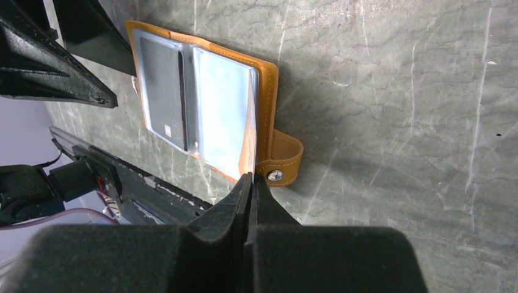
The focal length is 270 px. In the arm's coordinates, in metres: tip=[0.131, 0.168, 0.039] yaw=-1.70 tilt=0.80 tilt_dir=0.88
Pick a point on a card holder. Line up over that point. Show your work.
Card holder: pixel (279, 149)
Going straight down, the gripper lands at: (279, 162)
Gap right in the image ≈ -0.002 m
Gap up in the image ≈ 0.008 m
Image right, in the arm's axes = (cos(yaw), sin(yaw)) = (cos(-1.70), sin(-1.70)) = (-0.129, -0.992)
Image up, in the arm's axes = (-sin(yaw), cos(yaw)) = (0.992, -0.129)
Move = gap right · image right + gap up · image up = -0.002 · (-0.129, -0.992) + 0.008 · (0.992, -0.129) = (0.008, 0.001) m
Target = tip + move = (0.131, 0.168) + (0.008, 0.001) = (0.139, 0.169) m
Distance to move = √(0.008² + 0.001²) = 0.008 m
Already lined up (within 0.02 m)? 0.008 < 0.02, so yes
